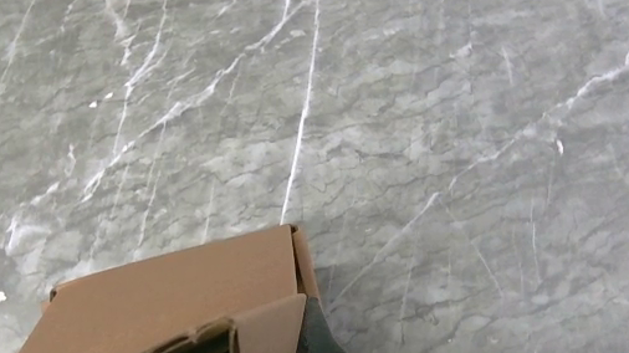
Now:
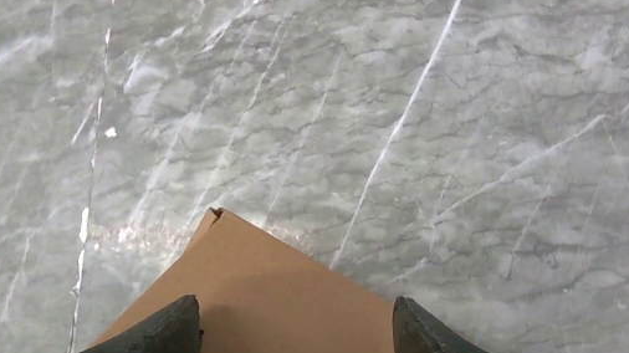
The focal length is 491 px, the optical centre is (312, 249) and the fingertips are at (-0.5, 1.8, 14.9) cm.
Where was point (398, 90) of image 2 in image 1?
[271, 203]
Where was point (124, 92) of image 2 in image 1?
[7, 254]
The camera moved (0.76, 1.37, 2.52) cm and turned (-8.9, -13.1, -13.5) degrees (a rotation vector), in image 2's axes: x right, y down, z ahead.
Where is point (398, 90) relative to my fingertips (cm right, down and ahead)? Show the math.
In image 1: (271, 203)
Lens distortion: small
Corrected for the turn = (271, 203) rotated by (8.9, 13.1, 13.5) degrees = (405, 129)
Disparity in y = 129 - 90 = 39 px
Pixels from centre = 129 - 249 = -120 px
Depth = (focal length * move down - pixels from centre * move ahead) / disparity = (491 * 1.37 - (-120) * 2.52) / 39 = (672.67 - (-302.4)) / 39 = 975.07 / 39 = 25.0 cm
Right of the camera = (x - centre x) * depth / focal length = (398 - 312) * 25.0 / 491 = 4.4 cm
Down from the camera = (y - centre y) * depth / focal length = (90 - 249) * 25.0 / 491 = -8.1 cm
Offset = (right, down, depth) - fingertips = (4.4, -8.1, 25.0) - (-0.5, 1.8, 14.9) = (4.9, -9.9, 10.1) cm
Between the fingers? no
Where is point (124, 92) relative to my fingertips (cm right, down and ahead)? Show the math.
In image 1: (7, 254)
Lens distortion: small
Corrected for the turn = (7, 254) rotated by (8.9, 13.1, 13.5) degrees = (155, 128)
Disparity in y = 128 - 92 = 36 px
Pixels from centre = 128 - 249 = -121 px
Depth = (focal length * move down - pixels from centre * move ahead) / disparity = (491 * 1.37 - (-121) * 2.52) / 36 = (672.67 - (-304.92)) / 36 = 977.59 / 36 = 27.2 cm
Right of the camera = (x - centre x) * depth / focal length = (124 - 312) * 27.2 / 491 = -10.4 cm
Down from the camera = (y - centre y) * depth / focal length = (92 - 249) * 27.2 / 491 = -8.7 cm
Offset = (right, down, depth) - fingertips = (-10.4, -8.7, 27.2) - (-0.5, 1.8, 14.9) = (-9.9, -10.5, 12.3) cm
Between the fingers? no
